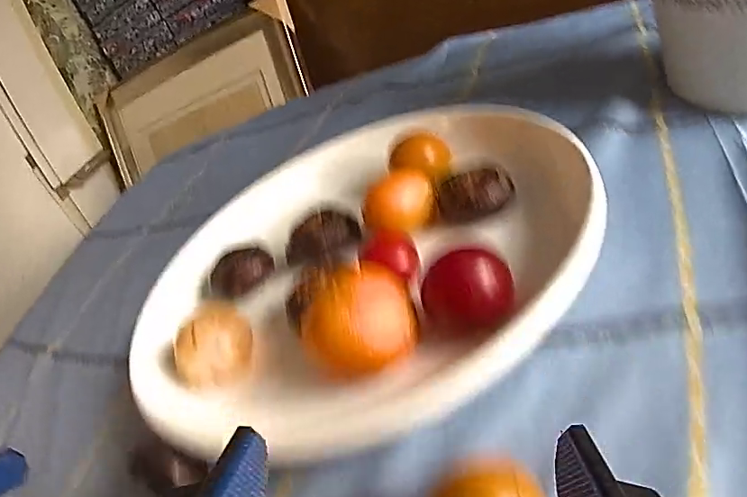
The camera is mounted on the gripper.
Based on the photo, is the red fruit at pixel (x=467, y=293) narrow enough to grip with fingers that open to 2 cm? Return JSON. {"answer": false}
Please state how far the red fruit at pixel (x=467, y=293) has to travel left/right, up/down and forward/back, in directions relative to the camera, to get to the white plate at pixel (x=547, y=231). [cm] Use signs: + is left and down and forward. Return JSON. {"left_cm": -4.3, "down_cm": -2.9, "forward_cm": 4.7}
